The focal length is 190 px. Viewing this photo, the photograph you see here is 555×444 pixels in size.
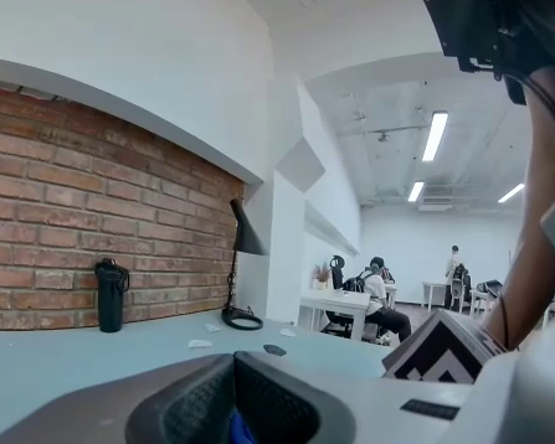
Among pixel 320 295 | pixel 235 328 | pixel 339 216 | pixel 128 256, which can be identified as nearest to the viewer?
pixel 128 256

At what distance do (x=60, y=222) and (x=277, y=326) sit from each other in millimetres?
807

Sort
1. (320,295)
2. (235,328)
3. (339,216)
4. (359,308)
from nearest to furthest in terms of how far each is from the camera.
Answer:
(235,328), (359,308), (320,295), (339,216)

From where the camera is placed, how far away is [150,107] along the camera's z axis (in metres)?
0.457

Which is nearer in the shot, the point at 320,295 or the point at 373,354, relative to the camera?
the point at 373,354

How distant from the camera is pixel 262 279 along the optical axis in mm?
868

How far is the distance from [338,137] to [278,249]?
327.6 centimetres

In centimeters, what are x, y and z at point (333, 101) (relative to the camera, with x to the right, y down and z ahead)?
(89.2, -183.3, 273.8)

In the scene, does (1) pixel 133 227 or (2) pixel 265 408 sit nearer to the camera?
(2) pixel 265 408

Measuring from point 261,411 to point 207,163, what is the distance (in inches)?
35.69

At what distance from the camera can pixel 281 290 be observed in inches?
36.99

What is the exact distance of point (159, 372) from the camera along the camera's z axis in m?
0.057

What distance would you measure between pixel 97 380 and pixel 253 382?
1.178ft

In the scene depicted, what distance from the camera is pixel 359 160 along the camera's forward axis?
408.3cm

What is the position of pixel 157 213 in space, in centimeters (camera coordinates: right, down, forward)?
(-42.1, -4.3, 58.2)

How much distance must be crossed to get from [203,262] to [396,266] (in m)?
5.276

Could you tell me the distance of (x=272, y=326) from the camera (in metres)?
0.647

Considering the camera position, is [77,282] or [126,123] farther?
[126,123]

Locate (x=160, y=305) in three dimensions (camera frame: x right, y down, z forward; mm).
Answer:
(-415, 297, 542)

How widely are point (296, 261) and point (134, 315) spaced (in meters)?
0.875

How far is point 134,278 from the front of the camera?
475 mm

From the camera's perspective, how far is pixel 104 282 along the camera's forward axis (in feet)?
1.139

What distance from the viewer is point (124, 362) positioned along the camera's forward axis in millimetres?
232
